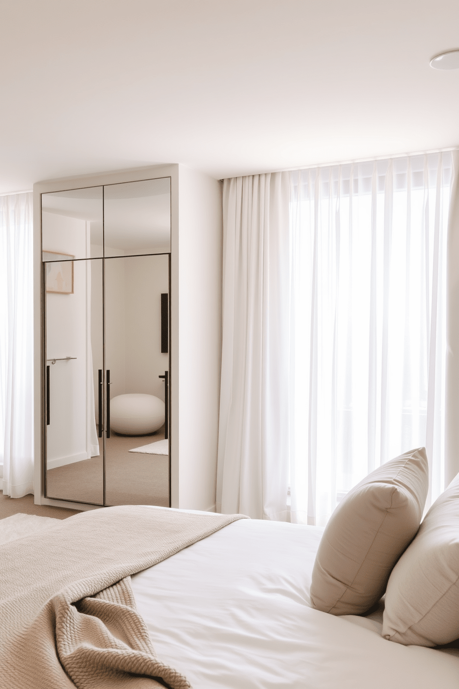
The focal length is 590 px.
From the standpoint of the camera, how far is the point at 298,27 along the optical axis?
2.36 m

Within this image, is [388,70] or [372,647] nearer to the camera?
[372,647]

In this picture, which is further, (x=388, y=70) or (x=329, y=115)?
(x=329, y=115)

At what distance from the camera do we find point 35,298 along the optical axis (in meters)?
4.88

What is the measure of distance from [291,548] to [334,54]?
2089 millimetres

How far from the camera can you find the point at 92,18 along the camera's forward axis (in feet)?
7.55

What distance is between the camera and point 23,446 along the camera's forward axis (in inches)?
210

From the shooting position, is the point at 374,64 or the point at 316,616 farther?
the point at 374,64

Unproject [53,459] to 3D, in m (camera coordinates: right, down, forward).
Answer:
(-1.45, 0.95, 4.85)

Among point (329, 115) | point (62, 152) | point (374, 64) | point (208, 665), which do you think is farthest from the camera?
point (62, 152)

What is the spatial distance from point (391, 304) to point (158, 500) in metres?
2.23

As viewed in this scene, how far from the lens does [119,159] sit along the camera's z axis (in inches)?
164

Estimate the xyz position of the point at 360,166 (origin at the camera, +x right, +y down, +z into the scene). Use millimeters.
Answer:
(965, -1309, 4320)

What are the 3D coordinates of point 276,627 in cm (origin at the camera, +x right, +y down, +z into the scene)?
(13, 76, 158)

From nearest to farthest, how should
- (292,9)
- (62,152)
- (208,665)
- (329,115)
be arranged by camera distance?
(208,665) < (292,9) < (329,115) < (62,152)

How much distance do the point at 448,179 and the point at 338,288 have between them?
106 cm

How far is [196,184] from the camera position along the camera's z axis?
4480mm

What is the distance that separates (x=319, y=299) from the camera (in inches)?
174

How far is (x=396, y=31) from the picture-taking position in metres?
2.39

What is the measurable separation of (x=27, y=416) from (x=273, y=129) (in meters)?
3.36

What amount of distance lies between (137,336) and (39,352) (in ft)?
3.14

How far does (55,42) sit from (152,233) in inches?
76.2

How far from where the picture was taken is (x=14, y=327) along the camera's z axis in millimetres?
5305
